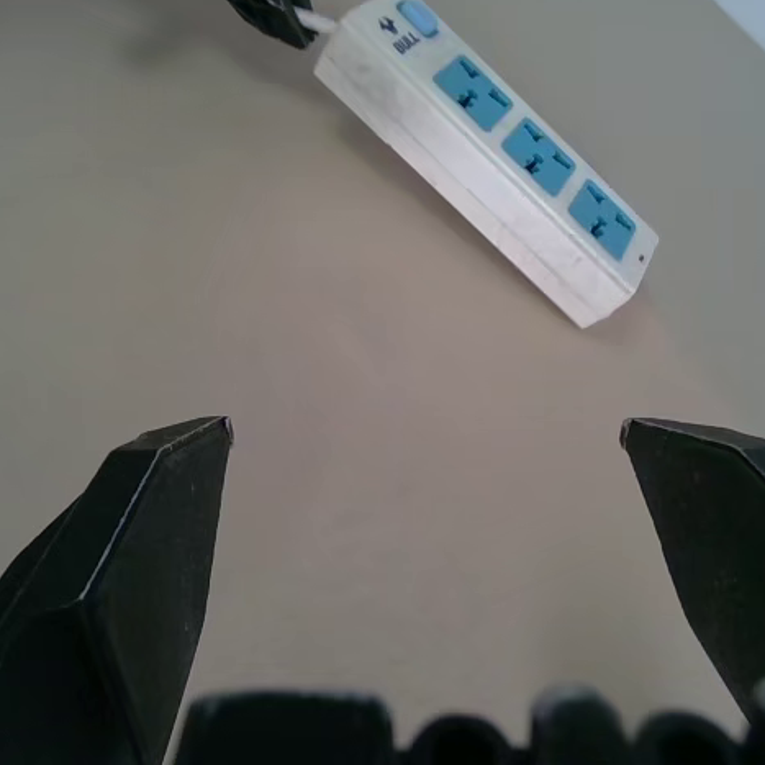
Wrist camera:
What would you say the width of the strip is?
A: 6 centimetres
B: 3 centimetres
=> A
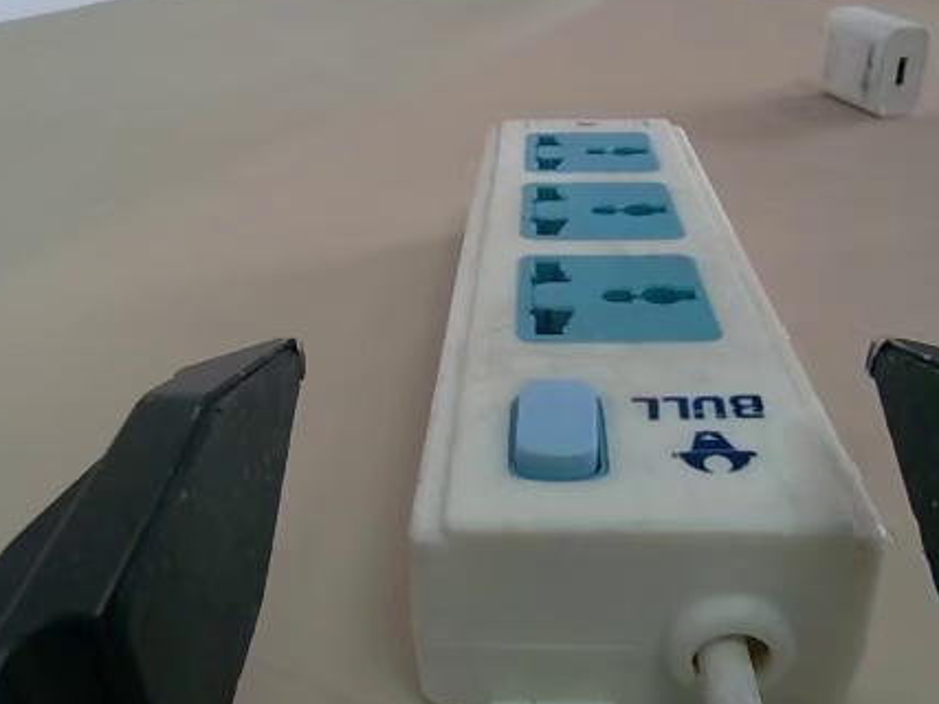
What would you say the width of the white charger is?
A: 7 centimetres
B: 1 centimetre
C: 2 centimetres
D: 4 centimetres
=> D
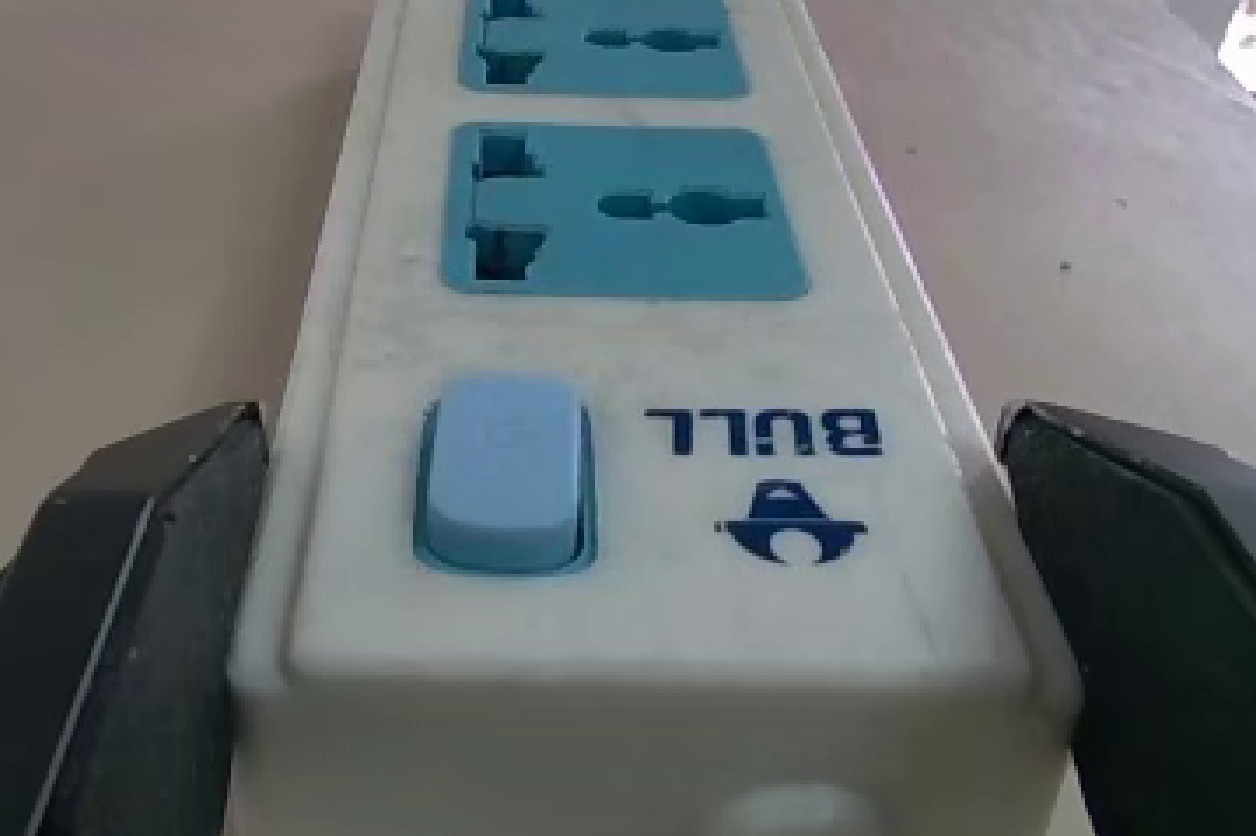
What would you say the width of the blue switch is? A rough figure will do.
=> 1 centimetre.
